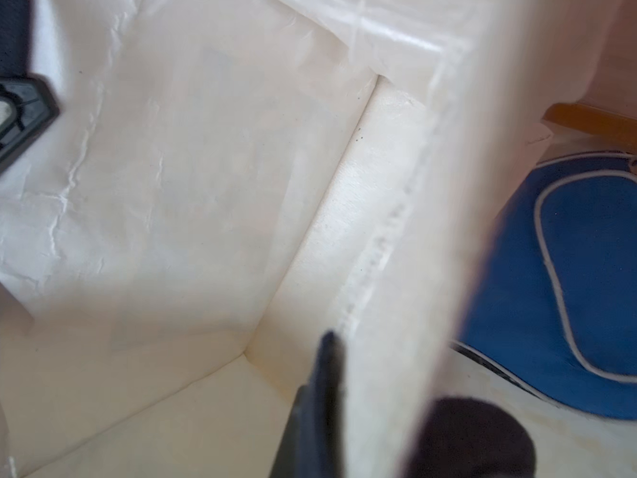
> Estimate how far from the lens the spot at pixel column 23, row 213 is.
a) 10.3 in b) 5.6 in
b
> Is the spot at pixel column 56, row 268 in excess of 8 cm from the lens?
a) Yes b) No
a
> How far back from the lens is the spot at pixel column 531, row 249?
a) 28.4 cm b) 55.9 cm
a
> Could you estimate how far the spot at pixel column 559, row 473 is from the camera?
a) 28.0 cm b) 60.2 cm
a
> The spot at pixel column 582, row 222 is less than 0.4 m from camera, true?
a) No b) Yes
b
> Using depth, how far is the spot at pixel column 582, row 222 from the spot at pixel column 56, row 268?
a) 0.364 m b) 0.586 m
a
